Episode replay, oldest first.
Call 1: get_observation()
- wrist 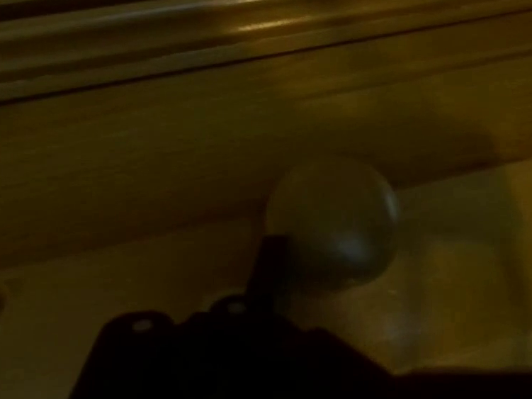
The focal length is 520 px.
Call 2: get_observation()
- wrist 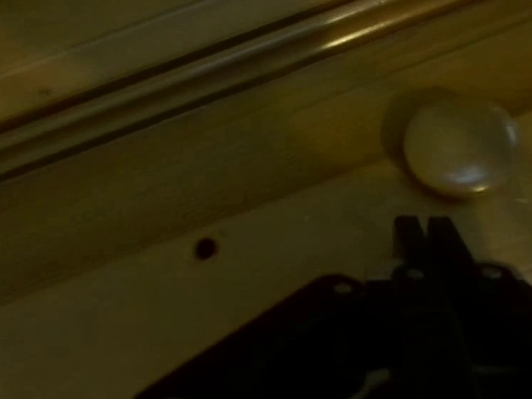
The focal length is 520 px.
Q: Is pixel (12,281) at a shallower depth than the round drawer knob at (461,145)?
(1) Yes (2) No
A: (2) No
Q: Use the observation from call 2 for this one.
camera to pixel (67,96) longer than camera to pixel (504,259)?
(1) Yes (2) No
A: (1) Yes
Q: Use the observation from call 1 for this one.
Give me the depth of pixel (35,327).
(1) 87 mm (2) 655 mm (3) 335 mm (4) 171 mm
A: (4) 171 mm
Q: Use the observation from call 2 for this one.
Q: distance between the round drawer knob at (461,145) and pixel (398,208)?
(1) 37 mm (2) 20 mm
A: (1) 37 mm
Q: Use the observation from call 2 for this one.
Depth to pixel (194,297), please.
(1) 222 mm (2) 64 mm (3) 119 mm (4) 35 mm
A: (1) 222 mm
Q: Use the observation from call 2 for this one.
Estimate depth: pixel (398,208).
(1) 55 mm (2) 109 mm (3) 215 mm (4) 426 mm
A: (3) 215 mm
